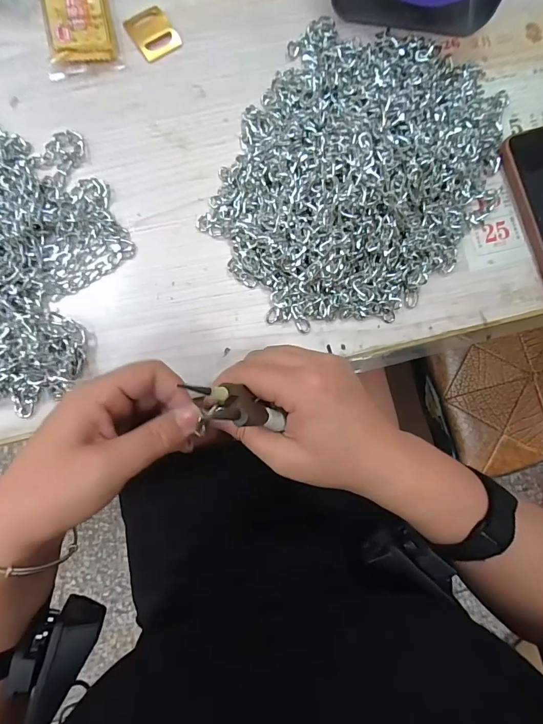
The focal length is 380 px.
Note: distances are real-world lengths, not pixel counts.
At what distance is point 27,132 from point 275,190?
229 millimetres

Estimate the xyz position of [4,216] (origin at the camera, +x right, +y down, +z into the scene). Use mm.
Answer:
(-217, -118, 308)

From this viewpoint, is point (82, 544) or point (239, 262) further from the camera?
point (82, 544)

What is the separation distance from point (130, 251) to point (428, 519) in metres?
0.318

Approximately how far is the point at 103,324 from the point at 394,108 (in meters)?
0.299

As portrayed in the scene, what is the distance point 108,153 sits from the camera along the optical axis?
33.9cm

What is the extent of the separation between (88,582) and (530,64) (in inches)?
52.42

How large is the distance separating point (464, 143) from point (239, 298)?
0.236 meters

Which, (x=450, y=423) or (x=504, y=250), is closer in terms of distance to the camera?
(x=504, y=250)

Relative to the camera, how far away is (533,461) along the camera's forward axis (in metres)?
0.720

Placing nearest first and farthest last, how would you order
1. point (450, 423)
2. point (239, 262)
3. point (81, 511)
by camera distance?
point (81, 511), point (239, 262), point (450, 423)

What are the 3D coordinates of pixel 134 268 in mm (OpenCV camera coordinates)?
(-121, -83, 336)

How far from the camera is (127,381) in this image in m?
0.231

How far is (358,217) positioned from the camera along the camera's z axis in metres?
0.295

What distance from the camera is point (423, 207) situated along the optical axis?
320 millimetres

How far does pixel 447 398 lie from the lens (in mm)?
725

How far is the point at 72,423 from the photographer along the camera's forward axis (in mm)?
213

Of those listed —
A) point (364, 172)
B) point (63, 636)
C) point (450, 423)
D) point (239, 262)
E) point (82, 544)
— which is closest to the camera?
point (63, 636)

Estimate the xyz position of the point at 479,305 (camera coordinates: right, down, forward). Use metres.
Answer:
(0.190, -0.052, 0.346)

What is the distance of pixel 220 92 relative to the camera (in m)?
0.353

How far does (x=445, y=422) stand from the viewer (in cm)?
72.6

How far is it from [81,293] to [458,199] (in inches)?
13.47

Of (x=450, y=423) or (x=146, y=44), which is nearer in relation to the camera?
(x=146, y=44)
